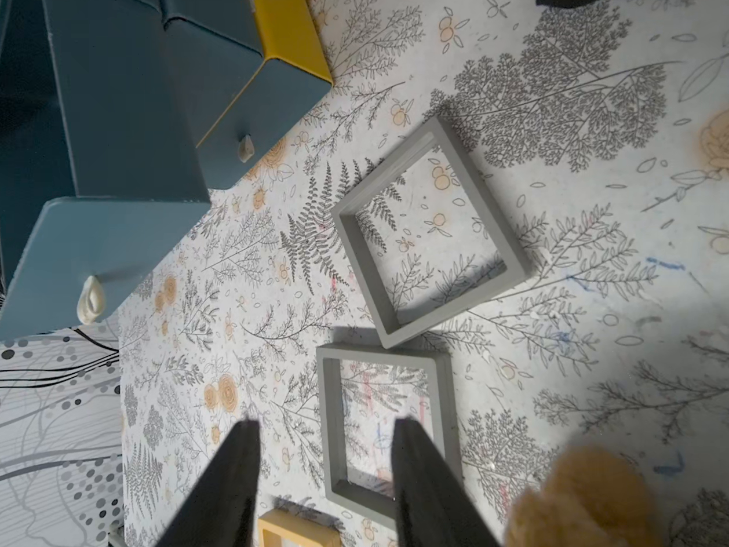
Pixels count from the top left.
Should a person facing the camera turn left to look at the brown teddy bear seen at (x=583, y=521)? Return JSON. Answer: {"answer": "yes"}
Which way should the brown teddy bear slide to reach the farther side edge of the photo, right or left? Return JSON. Answer: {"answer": "left"}
